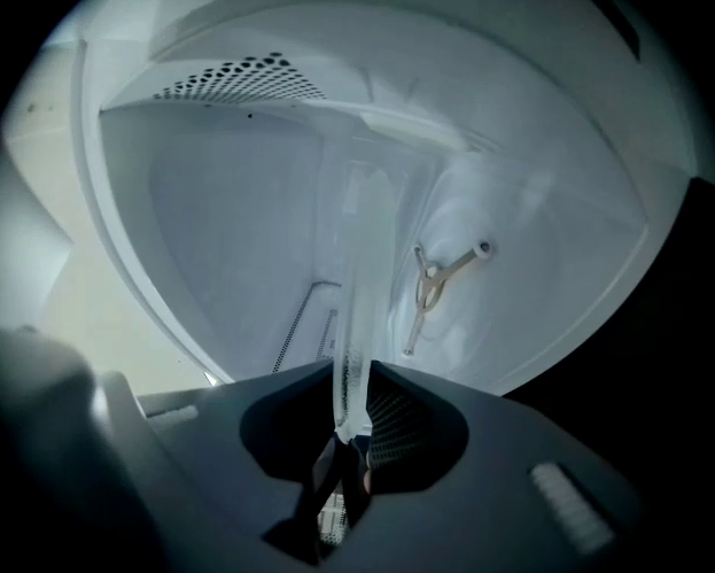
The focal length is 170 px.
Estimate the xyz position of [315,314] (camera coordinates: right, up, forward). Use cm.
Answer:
(-8.2, -5.3, 32.8)

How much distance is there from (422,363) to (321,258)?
0.262 m

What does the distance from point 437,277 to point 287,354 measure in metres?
0.238

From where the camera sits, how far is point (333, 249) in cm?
33.3

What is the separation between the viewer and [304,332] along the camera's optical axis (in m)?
0.294

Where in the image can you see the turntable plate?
(358, 291)

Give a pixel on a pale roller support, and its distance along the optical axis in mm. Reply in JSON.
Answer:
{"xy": [443, 279], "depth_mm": 177}

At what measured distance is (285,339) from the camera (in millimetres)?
258

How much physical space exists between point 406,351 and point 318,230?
25.0 cm

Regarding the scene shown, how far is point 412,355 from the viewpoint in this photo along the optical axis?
20.5 centimetres

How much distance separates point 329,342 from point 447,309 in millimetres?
213

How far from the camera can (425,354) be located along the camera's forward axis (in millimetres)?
183

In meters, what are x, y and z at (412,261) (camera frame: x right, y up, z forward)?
(0.089, 0.040, 0.271)

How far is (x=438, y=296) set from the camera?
0.593 ft

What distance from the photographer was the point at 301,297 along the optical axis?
1.055 ft

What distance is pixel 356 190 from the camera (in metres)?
0.256
